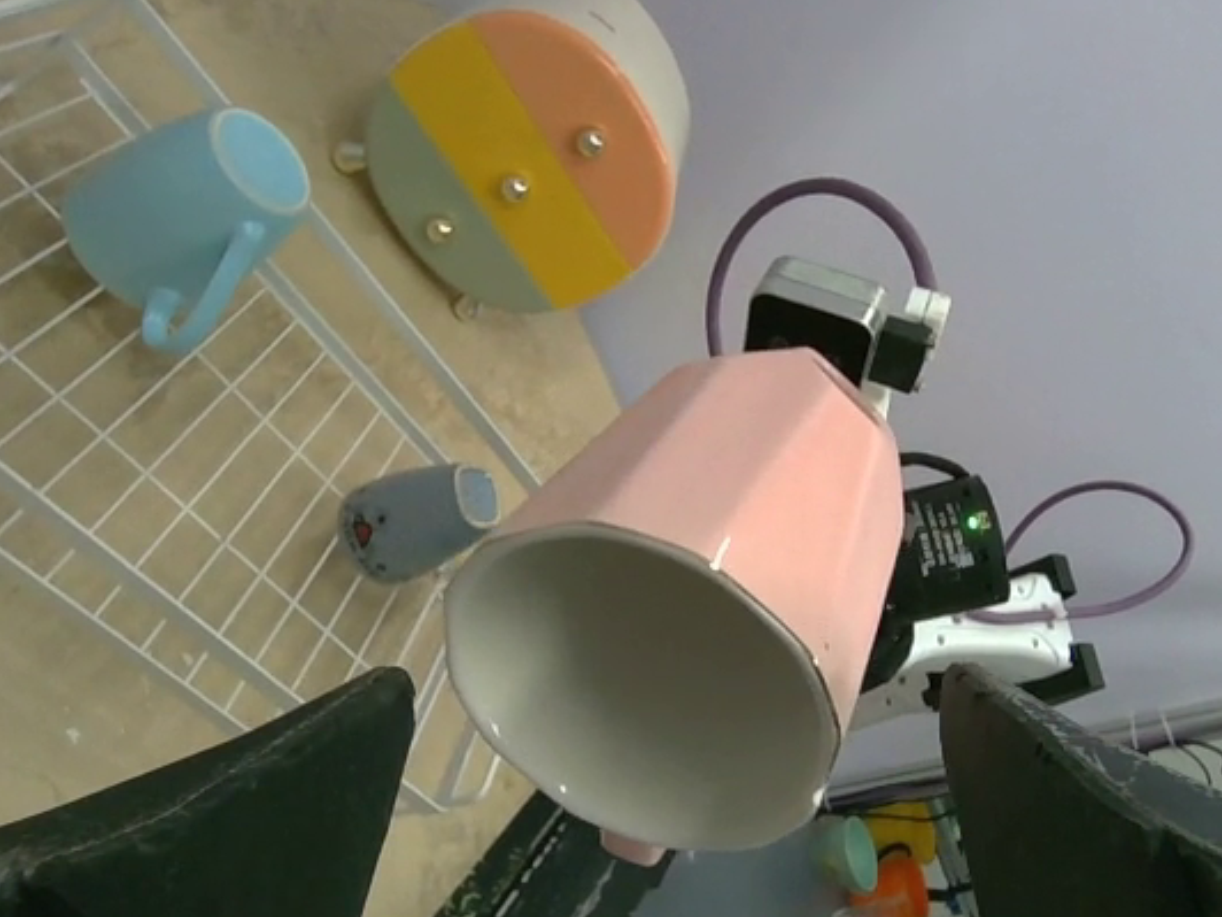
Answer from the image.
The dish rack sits 512 millimetres from the camera.
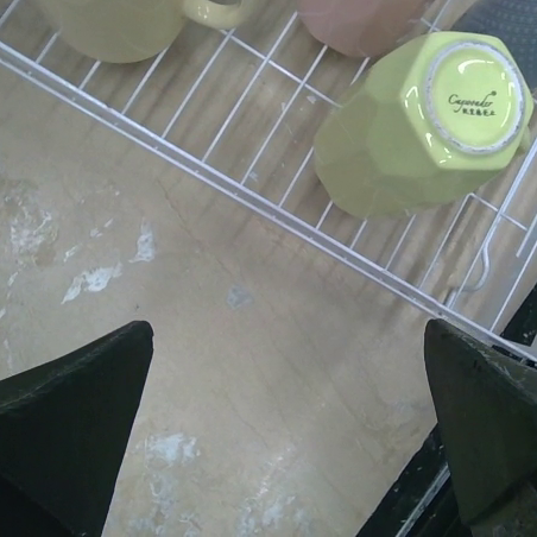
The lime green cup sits 185 millimetres from the camera.
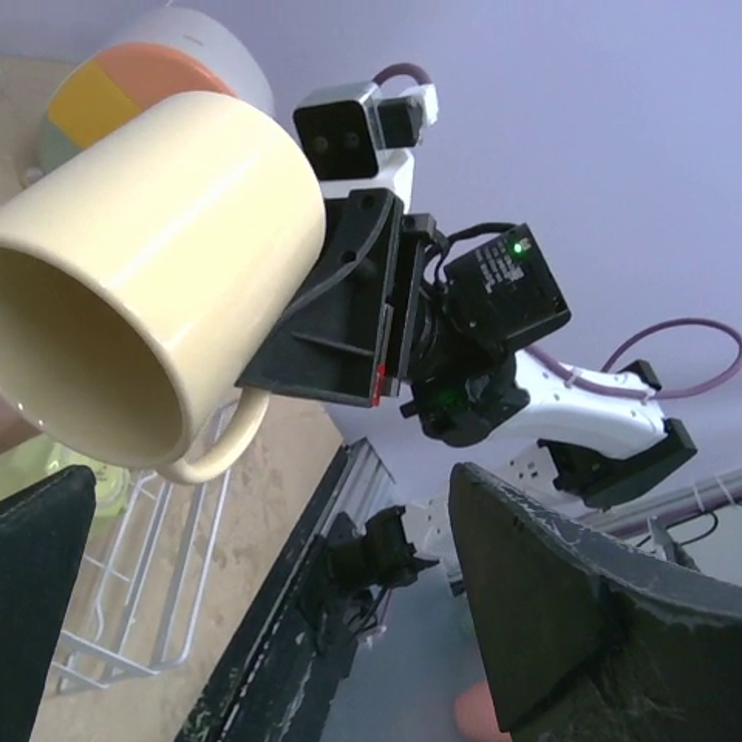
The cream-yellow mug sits 131 millimetres from the camera.
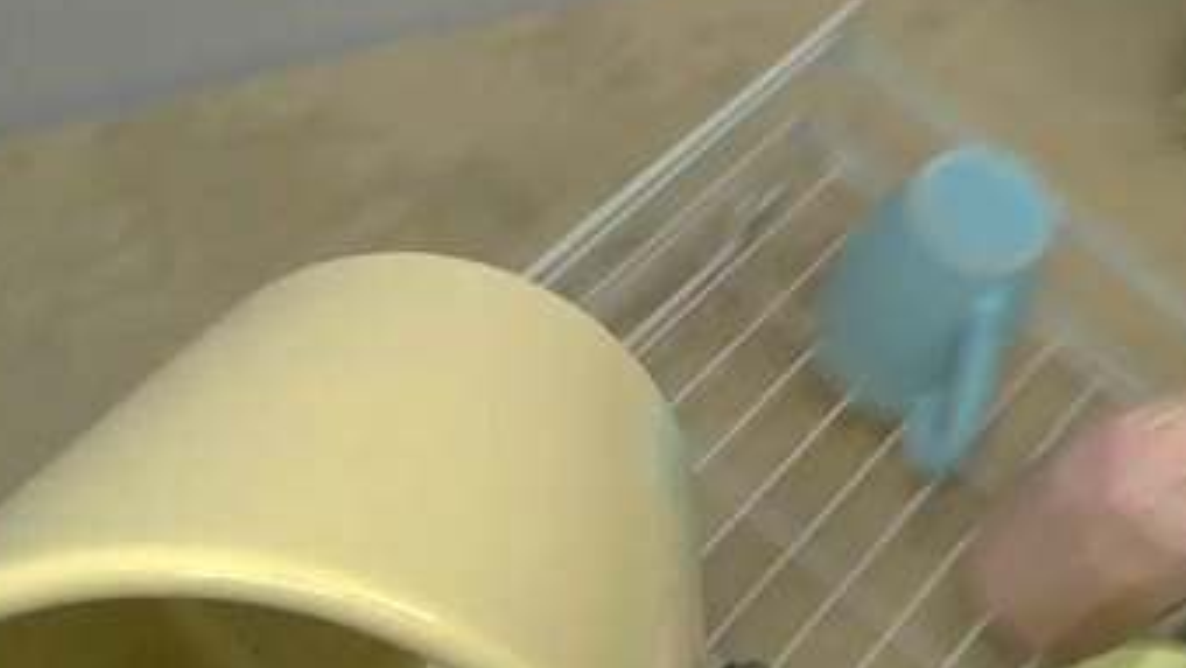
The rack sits 615 millimetres from the camera.
